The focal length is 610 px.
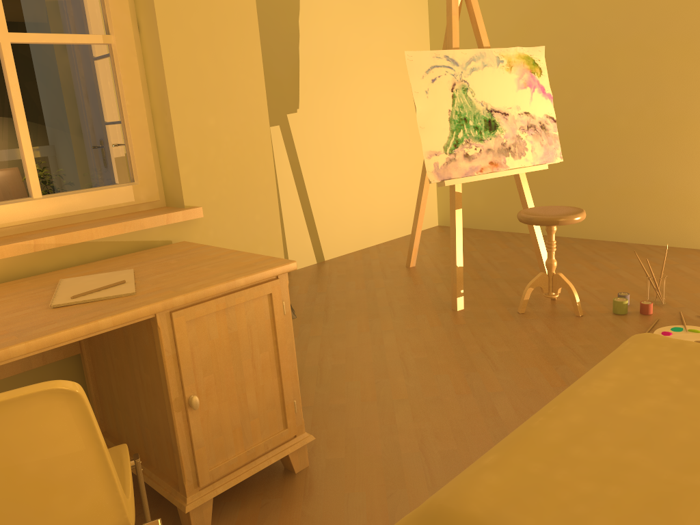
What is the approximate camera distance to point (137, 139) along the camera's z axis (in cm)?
234

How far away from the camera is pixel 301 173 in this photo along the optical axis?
4.59 m

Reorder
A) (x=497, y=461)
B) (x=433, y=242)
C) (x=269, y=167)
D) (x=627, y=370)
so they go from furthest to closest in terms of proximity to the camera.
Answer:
(x=433, y=242) > (x=269, y=167) > (x=627, y=370) > (x=497, y=461)

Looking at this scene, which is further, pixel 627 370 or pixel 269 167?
pixel 269 167

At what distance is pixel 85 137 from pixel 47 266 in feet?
1.68

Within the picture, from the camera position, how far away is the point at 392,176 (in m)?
5.33

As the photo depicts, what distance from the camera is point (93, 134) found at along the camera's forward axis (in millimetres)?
2243

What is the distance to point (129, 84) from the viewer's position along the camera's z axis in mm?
2289

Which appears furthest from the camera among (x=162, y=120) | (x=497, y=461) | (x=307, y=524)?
(x=162, y=120)

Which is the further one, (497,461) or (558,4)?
(558,4)

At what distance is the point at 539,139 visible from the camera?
3698 mm

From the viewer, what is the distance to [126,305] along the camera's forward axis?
5.13 feet

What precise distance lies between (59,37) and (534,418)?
6.45 feet

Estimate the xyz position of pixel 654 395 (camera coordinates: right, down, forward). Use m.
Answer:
(0.74, 0.32, 1.48)

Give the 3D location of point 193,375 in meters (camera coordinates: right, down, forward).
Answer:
(-0.43, 0.31, 1.69)

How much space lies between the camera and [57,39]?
2104 millimetres

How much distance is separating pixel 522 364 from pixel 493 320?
573mm

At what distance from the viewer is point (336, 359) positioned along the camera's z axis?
2.93 metres

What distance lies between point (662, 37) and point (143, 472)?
4203 millimetres

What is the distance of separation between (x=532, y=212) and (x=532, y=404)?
1291 mm

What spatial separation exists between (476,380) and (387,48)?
3.42m

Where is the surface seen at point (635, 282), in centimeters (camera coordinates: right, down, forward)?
(174, 12, 369)

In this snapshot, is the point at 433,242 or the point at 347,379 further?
the point at 433,242
